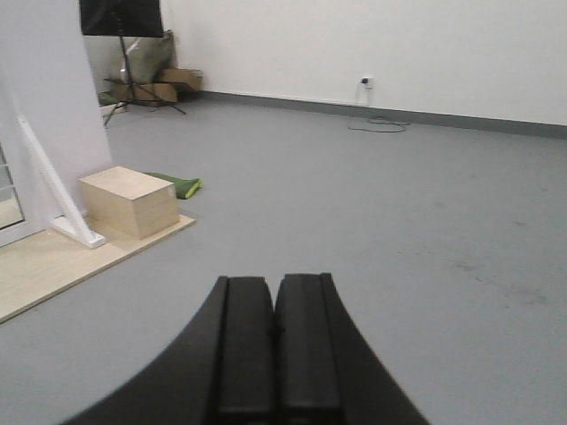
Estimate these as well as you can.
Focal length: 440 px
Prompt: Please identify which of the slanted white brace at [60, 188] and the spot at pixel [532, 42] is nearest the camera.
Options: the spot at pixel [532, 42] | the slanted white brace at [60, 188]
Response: the slanted white brace at [60, 188]

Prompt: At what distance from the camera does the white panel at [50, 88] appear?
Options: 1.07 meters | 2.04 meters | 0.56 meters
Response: 2.04 meters

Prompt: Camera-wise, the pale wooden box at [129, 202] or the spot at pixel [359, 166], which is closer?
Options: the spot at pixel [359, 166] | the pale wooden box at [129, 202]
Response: the pale wooden box at [129, 202]

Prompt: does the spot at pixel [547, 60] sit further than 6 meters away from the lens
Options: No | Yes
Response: No

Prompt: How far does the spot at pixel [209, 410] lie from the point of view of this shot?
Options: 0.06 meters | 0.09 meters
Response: 0.09 meters

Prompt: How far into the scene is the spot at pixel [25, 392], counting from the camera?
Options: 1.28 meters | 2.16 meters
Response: 1.28 meters

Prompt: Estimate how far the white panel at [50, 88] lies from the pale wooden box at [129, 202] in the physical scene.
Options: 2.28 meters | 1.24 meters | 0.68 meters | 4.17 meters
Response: 0.68 meters

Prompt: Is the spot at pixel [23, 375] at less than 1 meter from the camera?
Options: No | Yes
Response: No

